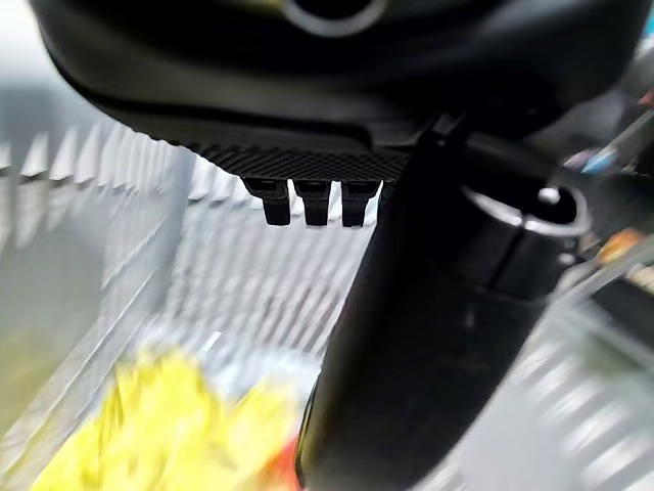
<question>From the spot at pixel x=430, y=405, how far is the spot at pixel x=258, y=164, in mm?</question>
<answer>74 millimetres</answer>
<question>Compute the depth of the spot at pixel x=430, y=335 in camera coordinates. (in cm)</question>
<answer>6.2 centimetres</answer>
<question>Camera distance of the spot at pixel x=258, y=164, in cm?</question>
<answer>8.3 centimetres</answer>
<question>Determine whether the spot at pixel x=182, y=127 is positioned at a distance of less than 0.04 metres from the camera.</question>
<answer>no</answer>
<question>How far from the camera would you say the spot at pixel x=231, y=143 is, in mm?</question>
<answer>69 millimetres</answer>
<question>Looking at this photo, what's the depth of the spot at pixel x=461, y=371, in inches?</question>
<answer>2.5 inches</answer>
